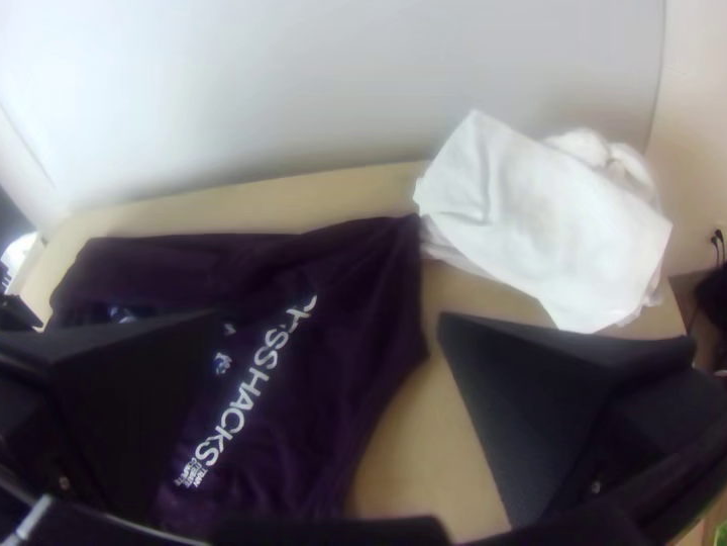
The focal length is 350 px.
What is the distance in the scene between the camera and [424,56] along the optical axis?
0.517m

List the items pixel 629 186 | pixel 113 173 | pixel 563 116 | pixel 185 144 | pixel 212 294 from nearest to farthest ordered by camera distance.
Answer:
pixel 629 186 < pixel 212 294 < pixel 563 116 < pixel 185 144 < pixel 113 173

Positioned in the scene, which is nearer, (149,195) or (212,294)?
(212,294)

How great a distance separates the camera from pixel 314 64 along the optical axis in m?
0.544

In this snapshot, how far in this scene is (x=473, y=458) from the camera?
0.829 feet

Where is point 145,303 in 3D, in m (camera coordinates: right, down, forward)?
(-0.282, 0.048, 0.390)

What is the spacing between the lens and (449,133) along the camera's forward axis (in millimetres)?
644

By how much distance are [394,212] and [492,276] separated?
15.2 centimetres

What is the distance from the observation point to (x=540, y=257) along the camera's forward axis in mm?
290

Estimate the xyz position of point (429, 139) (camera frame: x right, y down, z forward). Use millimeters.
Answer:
(139, -268, 661)

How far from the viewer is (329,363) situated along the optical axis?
1.038 feet

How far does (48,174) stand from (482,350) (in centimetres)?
146.0

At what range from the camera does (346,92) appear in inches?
23.24

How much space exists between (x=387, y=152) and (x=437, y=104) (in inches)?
6.02

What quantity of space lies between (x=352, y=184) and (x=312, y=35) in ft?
0.960

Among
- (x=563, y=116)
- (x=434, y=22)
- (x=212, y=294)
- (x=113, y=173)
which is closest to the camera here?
(x=212, y=294)

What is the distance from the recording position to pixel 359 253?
37.6cm

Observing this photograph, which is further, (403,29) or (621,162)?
(403,29)

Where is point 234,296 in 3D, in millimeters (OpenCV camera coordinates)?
(-150, 30, 389)

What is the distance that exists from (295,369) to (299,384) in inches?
0.65

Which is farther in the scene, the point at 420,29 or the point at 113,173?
the point at 113,173

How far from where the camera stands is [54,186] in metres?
0.902

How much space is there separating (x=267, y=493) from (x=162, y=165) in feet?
2.758
